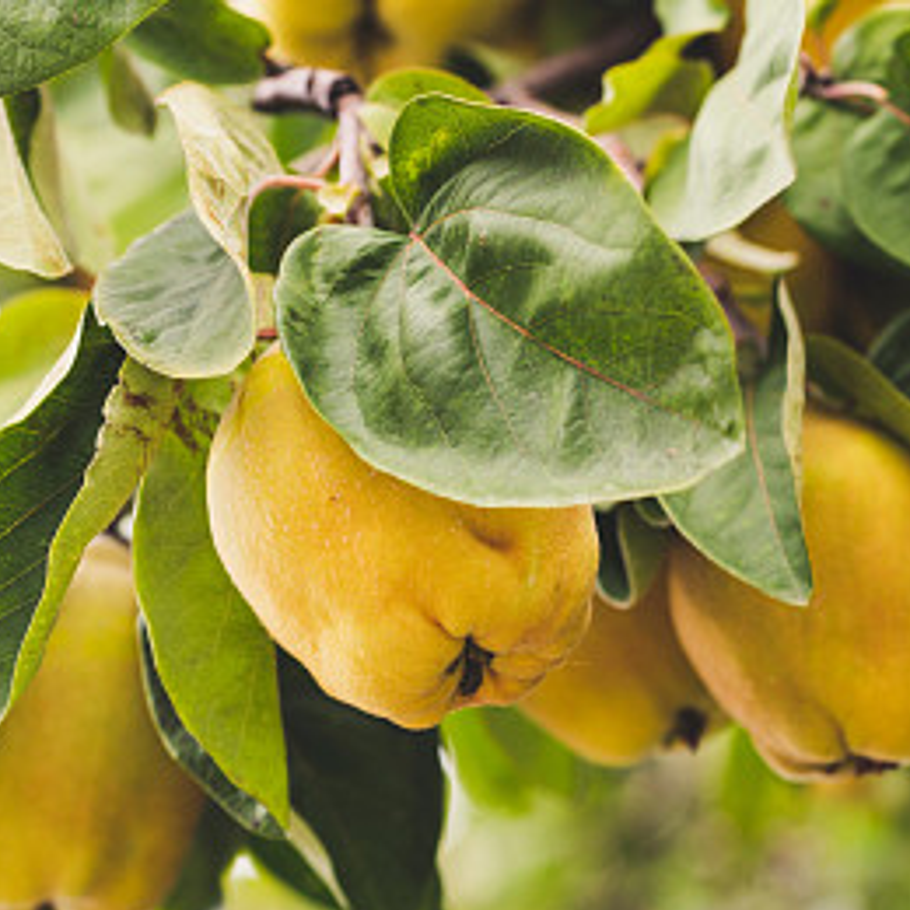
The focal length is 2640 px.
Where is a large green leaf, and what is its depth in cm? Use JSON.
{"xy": [512, 323], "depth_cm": 48.3}
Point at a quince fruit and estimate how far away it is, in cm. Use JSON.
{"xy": [64, 782], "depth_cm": 58.8}
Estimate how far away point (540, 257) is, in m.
0.482
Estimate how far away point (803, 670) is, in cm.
55.8
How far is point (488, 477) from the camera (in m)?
0.461
